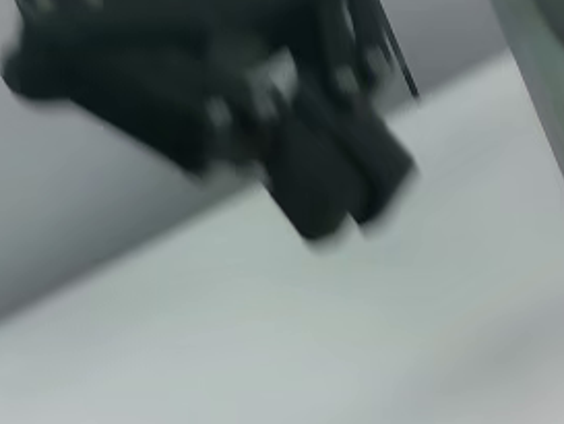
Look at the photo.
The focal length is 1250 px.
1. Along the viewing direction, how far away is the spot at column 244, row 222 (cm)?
~72.9 centimetres
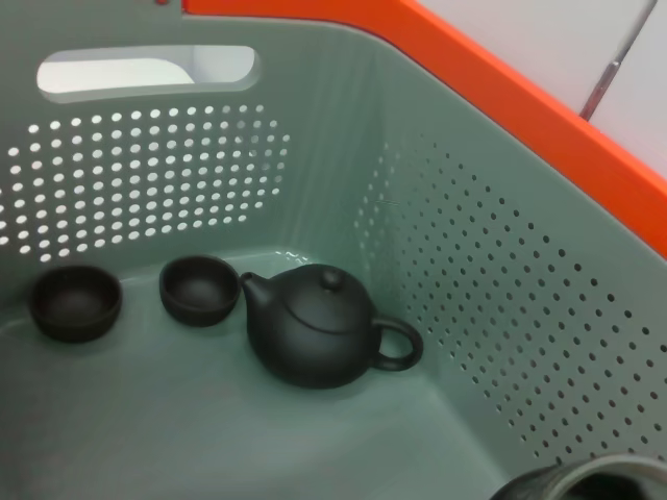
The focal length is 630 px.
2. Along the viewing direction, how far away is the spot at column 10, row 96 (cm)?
~27.7 centimetres
